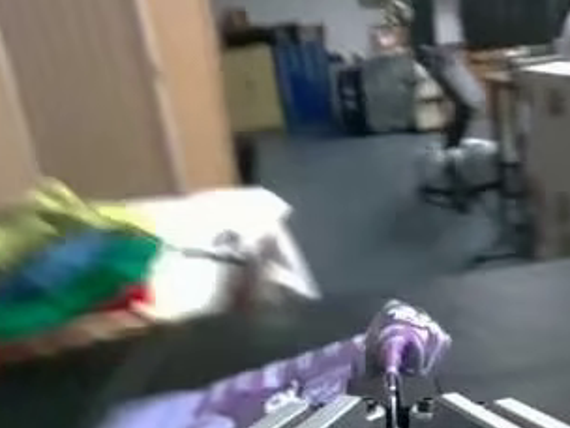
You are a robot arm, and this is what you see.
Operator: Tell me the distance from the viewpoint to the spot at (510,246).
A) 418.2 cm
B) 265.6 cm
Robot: B
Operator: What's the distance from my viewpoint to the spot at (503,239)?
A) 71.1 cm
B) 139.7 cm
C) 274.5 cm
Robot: C
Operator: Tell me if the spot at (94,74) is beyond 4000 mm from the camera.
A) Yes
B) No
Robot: B
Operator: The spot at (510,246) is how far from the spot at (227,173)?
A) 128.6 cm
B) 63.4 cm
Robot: A
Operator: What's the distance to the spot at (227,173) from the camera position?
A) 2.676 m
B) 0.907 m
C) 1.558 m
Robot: A
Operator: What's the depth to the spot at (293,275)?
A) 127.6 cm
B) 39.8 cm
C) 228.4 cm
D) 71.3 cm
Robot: A
